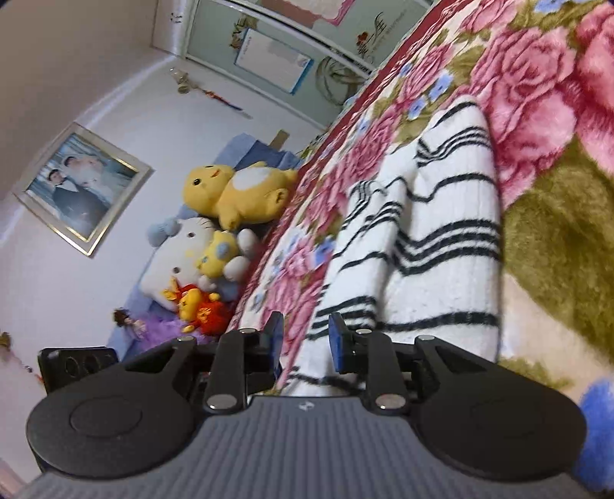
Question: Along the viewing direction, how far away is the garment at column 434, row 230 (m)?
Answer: The depth is 0.17 m.

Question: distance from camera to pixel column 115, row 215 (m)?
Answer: That's 1.53 m.

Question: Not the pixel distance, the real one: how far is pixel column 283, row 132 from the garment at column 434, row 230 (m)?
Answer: 2.36 m or so.

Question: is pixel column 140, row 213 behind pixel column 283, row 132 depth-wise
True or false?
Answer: false

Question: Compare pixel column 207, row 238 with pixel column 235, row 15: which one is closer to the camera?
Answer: I'd say pixel column 207, row 238.

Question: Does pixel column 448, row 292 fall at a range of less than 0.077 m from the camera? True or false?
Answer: false

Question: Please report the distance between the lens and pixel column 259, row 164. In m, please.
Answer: About 1.68 m.

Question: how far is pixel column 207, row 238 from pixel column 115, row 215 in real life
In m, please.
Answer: Best guess: 0.80 m.

